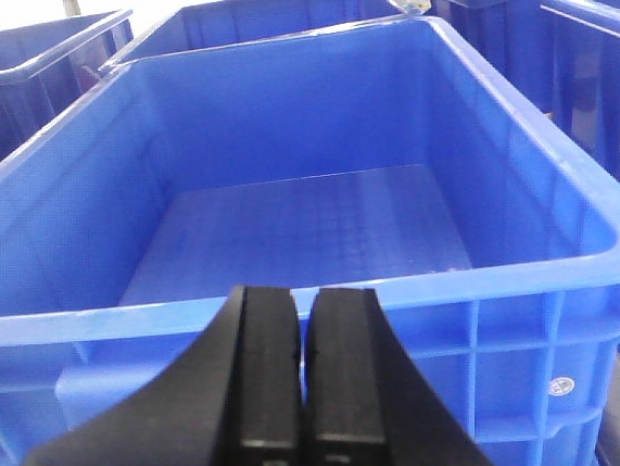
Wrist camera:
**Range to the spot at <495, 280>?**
Seen from the camera, the spot at <495, 280> lies at a depth of 7.1 inches.

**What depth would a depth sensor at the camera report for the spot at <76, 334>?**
The spot at <76, 334> appears at a camera distance of 7.3 inches.

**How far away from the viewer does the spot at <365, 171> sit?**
The estimated depth of the spot at <365, 171> from the camera is 23.3 inches.

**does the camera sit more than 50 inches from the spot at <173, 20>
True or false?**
false

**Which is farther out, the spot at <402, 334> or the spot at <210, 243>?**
Between the spot at <402, 334> and the spot at <210, 243>, the greater distance from the camera belongs to the spot at <210, 243>.

